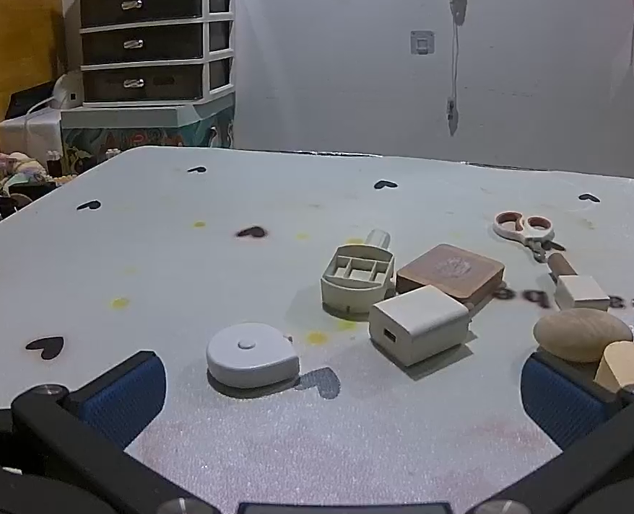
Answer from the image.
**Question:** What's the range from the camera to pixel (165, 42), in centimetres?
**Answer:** It's roughly 108.9 cm from the lens.

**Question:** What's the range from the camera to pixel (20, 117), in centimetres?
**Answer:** It's roughly 117.3 cm from the lens.

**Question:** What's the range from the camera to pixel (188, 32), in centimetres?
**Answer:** It's roughly 107.4 cm from the lens.

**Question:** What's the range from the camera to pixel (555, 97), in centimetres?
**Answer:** It's roughly 115.2 cm from the lens.

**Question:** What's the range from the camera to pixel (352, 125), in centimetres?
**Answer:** It's roughly 130.6 cm from the lens.

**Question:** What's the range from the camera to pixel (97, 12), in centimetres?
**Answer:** It's roughly 108.1 cm from the lens.

